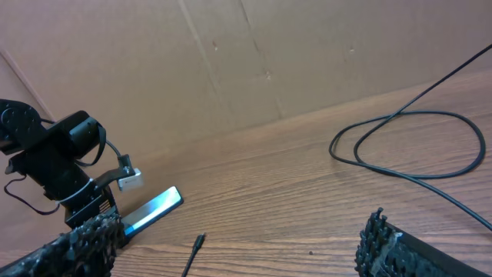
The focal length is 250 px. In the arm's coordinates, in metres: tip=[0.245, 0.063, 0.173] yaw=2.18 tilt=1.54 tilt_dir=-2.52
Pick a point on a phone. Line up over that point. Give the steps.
Phone: at (167, 200)
Going straight down, the gripper lands: below the image
Error right in the image: about -0.242 m
Error up in the image: about 0.320 m
Image right, in the arm's axes = (cos(yaw), sin(yaw)) = (cos(2.18), sin(2.18)) = (-0.572, 0.820)
Image up, in the arm's axes = (-sin(yaw), cos(yaw)) = (-0.820, -0.572)
Move = error right * image right + error up * image up = -0.242 * (-0.572, 0.820) + 0.320 * (-0.820, -0.572) = (-0.124, -0.381) m
New position = tip + move = (0.245, 0.063) + (-0.124, -0.381) = (0.121, -0.318) m
Length of the move = sqrt((-0.124)^2 + (-0.381)^2) = 0.401 m
Lined up before moving (within 0.02 m)? 0.401 >= 0.02, so no
